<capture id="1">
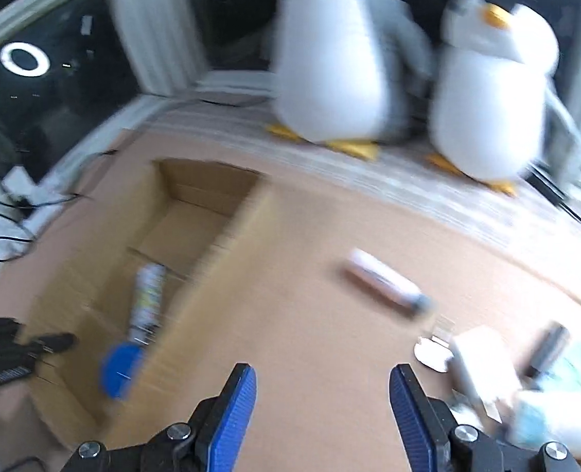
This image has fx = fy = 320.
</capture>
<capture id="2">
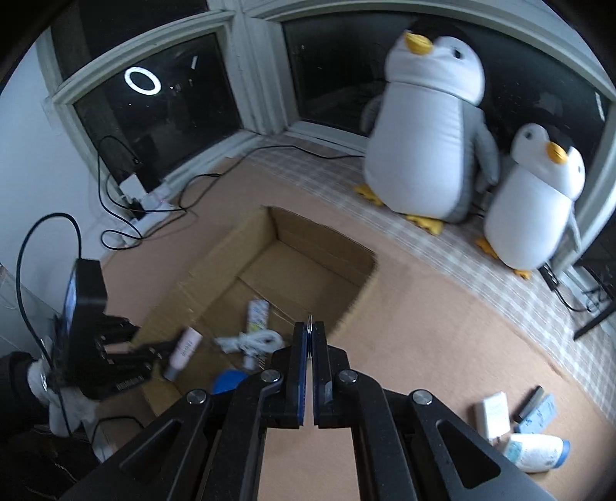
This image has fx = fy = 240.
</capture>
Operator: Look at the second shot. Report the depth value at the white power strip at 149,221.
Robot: 40.1 cm
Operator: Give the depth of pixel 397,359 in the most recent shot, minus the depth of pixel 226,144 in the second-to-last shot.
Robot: -20.7 cm
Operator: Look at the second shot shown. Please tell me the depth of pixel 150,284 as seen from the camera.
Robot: 33.3 cm
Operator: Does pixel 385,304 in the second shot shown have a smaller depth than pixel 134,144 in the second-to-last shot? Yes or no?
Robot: yes
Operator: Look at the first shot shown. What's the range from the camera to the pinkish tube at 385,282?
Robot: 23.5 cm
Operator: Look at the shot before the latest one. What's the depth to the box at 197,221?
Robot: 33.1 cm
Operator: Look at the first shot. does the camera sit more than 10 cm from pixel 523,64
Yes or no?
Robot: yes
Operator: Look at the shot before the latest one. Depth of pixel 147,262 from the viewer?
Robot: 31.0 cm
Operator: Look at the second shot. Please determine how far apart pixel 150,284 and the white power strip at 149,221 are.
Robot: 15.4 cm
